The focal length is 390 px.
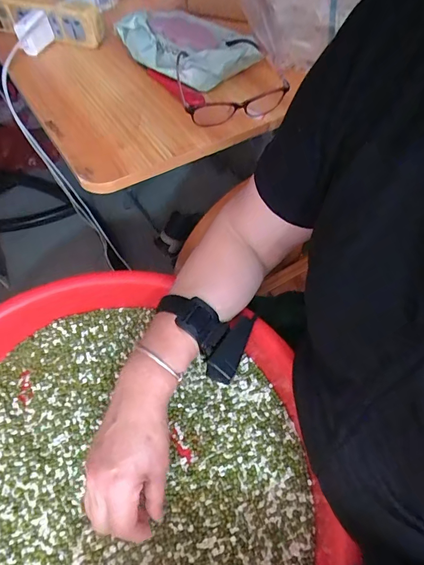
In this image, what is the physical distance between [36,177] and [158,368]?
1.377 metres

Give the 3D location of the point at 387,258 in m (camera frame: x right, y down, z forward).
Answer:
(0.109, -0.015, 0.240)

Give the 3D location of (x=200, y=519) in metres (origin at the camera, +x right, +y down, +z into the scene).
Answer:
(-0.012, 0.233, 0.382)

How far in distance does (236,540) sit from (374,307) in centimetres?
27.2

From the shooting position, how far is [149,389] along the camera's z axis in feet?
1.177

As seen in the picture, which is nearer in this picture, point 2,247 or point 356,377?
point 356,377

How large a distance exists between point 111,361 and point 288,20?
0.519 metres

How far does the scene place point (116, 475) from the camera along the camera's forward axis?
1.073ft

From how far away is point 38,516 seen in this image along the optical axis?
40.0 centimetres

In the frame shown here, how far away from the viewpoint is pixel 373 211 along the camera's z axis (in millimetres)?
251

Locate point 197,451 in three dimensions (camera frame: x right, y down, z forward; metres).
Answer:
(-0.015, 0.184, 0.422)

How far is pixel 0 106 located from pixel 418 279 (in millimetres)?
1738

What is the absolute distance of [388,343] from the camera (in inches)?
9.41

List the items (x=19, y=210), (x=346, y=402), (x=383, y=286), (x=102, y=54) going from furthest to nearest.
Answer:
(x=19, y=210)
(x=102, y=54)
(x=346, y=402)
(x=383, y=286)

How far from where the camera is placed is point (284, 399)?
0.444m

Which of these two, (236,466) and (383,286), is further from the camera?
(236,466)

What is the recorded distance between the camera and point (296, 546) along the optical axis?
366mm

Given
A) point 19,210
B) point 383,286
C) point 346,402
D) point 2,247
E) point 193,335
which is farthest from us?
point 19,210

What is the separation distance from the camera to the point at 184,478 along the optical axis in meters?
0.406

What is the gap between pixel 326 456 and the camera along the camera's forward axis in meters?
0.314

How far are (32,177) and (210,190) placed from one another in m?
0.790

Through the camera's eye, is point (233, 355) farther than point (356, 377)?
Yes

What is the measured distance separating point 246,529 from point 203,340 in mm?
186
